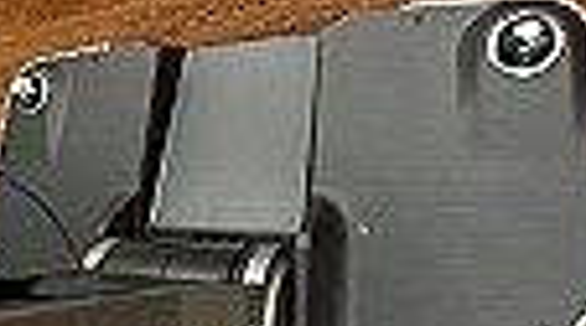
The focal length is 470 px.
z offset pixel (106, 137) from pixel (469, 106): 10.2 centimetres
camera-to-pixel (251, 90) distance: 53.8 centimetres
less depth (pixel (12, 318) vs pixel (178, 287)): Pixel (12, 318)
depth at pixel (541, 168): 40.4 centimetres
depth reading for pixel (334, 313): 40.2 centimetres
